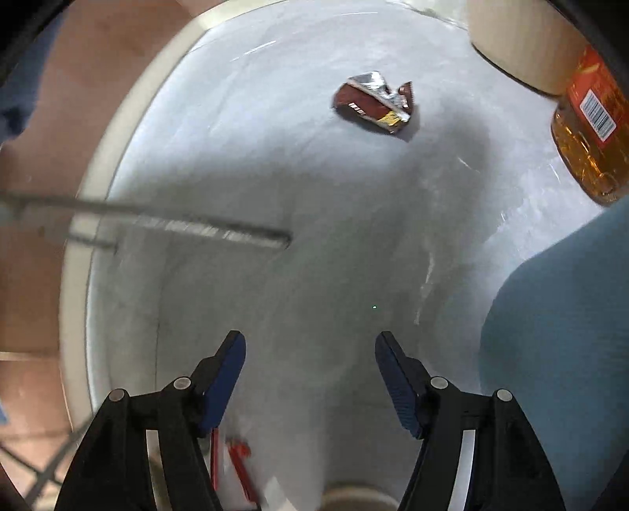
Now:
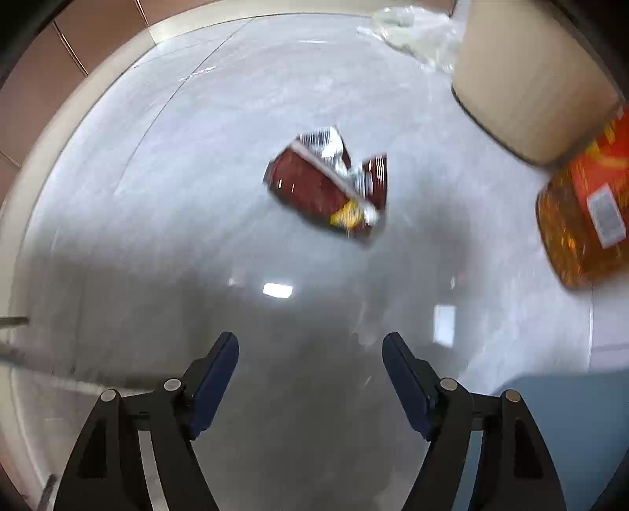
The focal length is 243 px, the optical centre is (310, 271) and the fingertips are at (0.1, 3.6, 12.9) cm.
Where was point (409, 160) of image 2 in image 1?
[435, 90]
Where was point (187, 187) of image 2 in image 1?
[272, 118]
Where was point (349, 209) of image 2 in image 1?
[390, 116]
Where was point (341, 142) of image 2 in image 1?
[382, 80]
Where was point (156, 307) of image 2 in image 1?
[253, 194]
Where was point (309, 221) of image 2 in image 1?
[364, 127]
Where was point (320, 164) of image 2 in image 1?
[368, 91]
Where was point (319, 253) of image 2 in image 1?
[373, 144]
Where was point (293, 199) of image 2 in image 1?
[352, 114]
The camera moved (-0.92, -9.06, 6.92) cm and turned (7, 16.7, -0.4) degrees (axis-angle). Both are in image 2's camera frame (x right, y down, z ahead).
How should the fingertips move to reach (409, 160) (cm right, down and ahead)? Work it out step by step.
Match in image 1: (435, 90)
Lens distortion: too large to triangulate
Depth by eye ≈ 20.5 cm
Right of the camera ≈ 9.7 cm
Down from the camera ≈ -10.9 cm
From the fingertips = (right, down, depth) - fingertips = (9.7, -10.9, 20.5) - (0.1, 3.6, 12.9) = (9.6, -14.5, 7.6) cm
Between the fingers? no
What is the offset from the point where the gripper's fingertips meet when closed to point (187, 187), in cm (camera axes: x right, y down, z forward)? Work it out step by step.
Match in image 1: (272, 118)
Lens distortion: too large to triangulate
Depth by eye ≈ 19.8 cm
Right of the camera ≈ -11.6 cm
Down from the camera ≈ -7.9 cm
From the fingertips = (right, down, depth) - fingertips = (-11.6, -7.9, 19.8) - (0.1, 3.6, 12.9) = (-11.7, -11.5, 6.9) cm
Between the fingers? no
